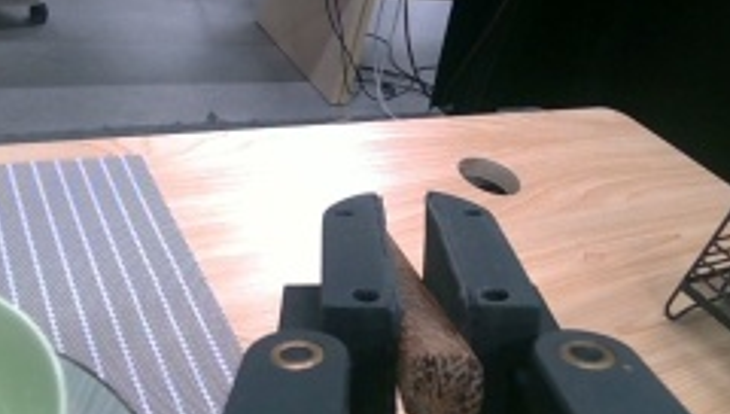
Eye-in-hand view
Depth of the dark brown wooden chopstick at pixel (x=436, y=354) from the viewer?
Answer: Maybe 7.8 centimetres.
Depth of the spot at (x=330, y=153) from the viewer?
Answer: Maybe 46.9 centimetres.
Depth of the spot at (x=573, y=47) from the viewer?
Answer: Maybe 163.7 centimetres.
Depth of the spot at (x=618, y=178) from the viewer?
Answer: Maybe 55.6 centimetres.
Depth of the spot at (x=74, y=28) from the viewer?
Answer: Maybe 180.9 centimetres.
